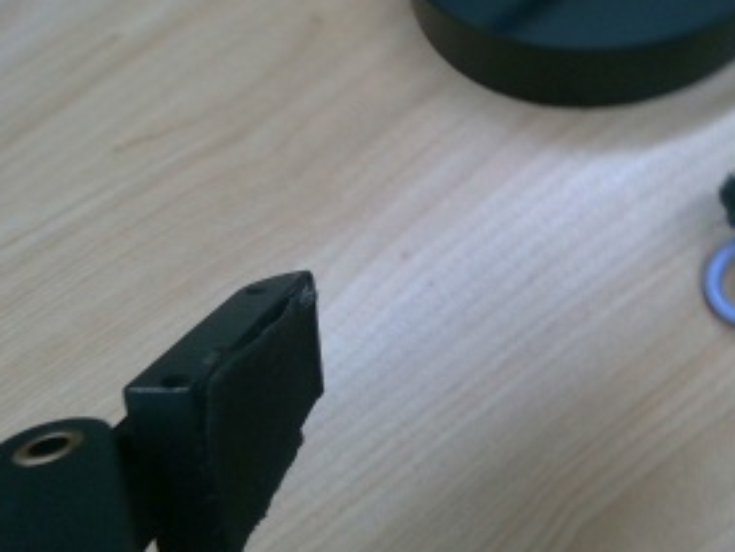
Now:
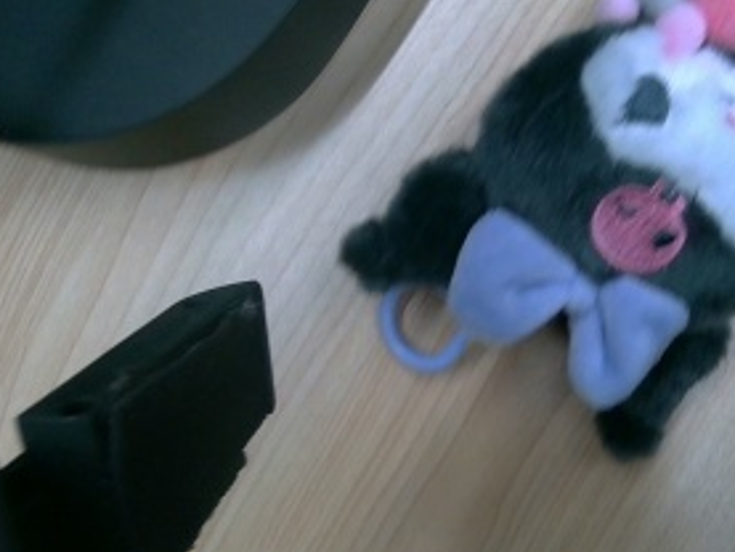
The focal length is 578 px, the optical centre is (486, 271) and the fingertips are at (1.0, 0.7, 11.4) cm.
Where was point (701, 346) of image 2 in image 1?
out of view
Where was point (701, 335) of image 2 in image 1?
out of view
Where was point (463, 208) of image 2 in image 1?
out of view
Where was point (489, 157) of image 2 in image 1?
out of view
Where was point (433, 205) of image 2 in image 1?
out of view
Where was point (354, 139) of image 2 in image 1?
[722, 132]
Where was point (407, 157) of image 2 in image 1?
out of view
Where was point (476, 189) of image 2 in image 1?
out of view
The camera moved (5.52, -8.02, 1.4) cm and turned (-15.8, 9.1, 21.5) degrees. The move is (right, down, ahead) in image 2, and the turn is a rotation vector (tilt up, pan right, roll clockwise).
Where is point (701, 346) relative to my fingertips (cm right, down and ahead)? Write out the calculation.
In image 1: out of view, so can't triangulate
Depth by eye ≈ 13.2 cm
Right of the camera = (x - centre x) * depth / focal length = (701 - 486) * 13.2 / 578 = 4.9 cm
Down from the camera = (y - centre y) * depth / focal length = (346 - 271) * 13.2 / 578 = 1.7 cm
Offset = (right, down, depth) - fingertips = (4.9, 1.7, 13.2) - (1.0, 0.7, 11.4) = (3.9, 1.0, 1.8) cm
Is that point where the fingertips would close? maybe
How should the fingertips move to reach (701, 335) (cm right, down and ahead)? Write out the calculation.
In image 1: out of view, so can't triangulate
Depth by eye ≈ 13.1 cm
Right of the camera = (x - centre x) * depth / focal length = (701 - 486) * 13.1 / 578 = 4.9 cm
Down from the camera = (y - centre y) * depth / focal length = (335 - 271) * 13.1 / 578 = 1.5 cm
Offset = (right, down, depth) - fingertips = (4.9, 1.5, 13.1) - (1.0, 0.7, 11.4) = (3.9, 0.8, 1.7) cm
Is that point where the fingertips would close? maybe
